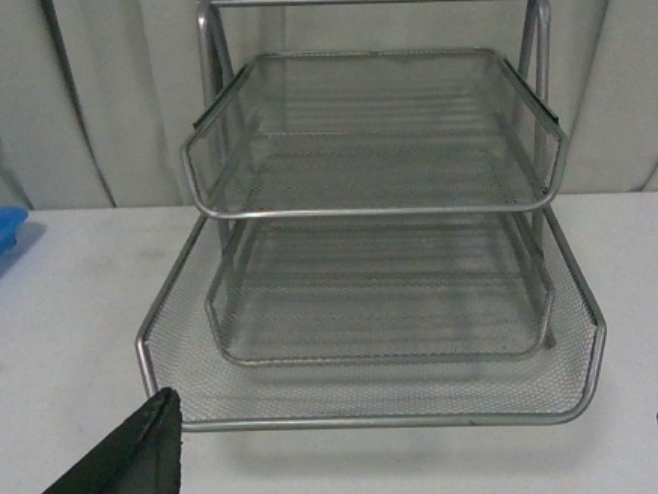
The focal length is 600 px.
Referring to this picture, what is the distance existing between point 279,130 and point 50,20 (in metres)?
0.270

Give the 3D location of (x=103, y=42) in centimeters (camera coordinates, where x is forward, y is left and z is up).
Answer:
(65.6, 24.3, 22.0)

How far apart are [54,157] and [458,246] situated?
49.1 centimetres

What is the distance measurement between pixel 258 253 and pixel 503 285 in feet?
0.863

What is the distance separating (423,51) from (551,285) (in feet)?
1.191

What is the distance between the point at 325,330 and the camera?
0.546 metres

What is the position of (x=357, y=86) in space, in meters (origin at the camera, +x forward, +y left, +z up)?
(0.689, -0.033, 0.184)

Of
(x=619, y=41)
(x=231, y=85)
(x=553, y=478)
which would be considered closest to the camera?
(x=553, y=478)

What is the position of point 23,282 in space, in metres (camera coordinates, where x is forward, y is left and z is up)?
(0.644, 0.323, -0.038)

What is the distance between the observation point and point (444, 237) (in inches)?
26.47

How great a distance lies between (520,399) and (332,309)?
259mm

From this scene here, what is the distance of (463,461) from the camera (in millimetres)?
412

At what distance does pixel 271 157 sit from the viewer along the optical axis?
713 millimetres

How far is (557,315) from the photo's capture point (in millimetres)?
383

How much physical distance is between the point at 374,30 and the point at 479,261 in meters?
0.274

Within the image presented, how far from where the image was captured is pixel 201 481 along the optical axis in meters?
0.411

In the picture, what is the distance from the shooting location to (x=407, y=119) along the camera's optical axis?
2.328 feet

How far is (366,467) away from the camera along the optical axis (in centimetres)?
41.2

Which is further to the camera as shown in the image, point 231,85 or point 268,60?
point 268,60

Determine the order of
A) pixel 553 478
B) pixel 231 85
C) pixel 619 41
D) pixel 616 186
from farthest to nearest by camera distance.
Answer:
pixel 616 186
pixel 619 41
pixel 231 85
pixel 553 478

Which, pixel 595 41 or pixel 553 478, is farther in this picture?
pixel 595 41

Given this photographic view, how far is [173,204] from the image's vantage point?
2.567 feet

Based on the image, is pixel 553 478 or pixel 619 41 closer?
pixel 553 478
